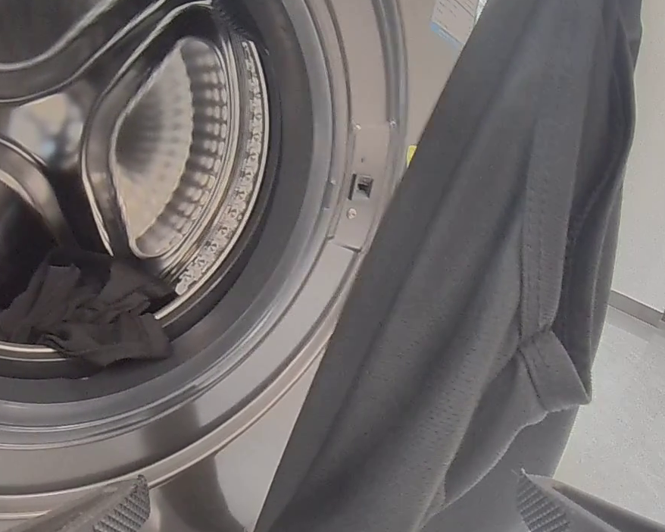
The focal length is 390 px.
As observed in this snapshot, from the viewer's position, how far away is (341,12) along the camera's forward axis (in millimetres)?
235

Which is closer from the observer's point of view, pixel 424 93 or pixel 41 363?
pixel 41 363

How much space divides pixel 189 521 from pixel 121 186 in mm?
378

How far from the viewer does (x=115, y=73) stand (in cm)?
38.3

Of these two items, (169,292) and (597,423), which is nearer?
(169,292)

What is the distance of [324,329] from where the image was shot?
0.339 m

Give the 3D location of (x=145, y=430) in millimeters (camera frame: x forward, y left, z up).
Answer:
(250, 133, -117)

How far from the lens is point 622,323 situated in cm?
177.2

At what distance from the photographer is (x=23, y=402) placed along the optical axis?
0.194 m

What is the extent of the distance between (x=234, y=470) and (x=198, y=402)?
0.318ft

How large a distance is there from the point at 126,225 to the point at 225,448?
0.304 metres

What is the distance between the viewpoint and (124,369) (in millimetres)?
257

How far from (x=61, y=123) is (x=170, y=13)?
18.7 centimetres

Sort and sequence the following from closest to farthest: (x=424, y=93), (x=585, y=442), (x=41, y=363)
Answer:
(x=41, y=363) → (x=424, y=93) → (x=585, y=442)

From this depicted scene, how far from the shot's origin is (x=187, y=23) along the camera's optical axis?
431 mm

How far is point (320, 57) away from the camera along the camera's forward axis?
0.237 meters

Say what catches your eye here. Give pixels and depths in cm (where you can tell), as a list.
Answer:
- hanging black garment [461,310]
- drum [51,112]: 34.8 cm

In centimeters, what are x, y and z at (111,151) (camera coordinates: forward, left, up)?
(41.1, 25.5, 13.5)
